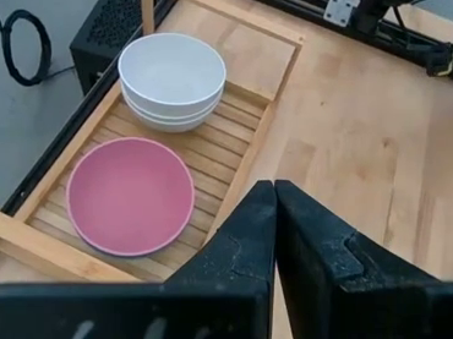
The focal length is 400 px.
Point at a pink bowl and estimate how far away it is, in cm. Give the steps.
Pixel: (130, 191)
Opposite edges: (67, 197), (194, 197)
Span in the image = 194 - 67 = 127 px
Physical span ≈ 14.9 cm
Depth = focal length * physical span / span in the image = 400 * 14.9 / 127 = 46.9 cm
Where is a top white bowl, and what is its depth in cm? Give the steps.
Pixel: (170, 65)
Opposite edges: (120, 75), (225, 75)
Span in the image = 225 - 120 = 105 px
Physical span ≈ 15.0 cm
Depth = focal length * physical span / span in the image = 400 * 15.0 / 105 = 57.1 cm
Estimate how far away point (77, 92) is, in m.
1.596
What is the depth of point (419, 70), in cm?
81.1
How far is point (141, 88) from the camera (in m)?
0.574
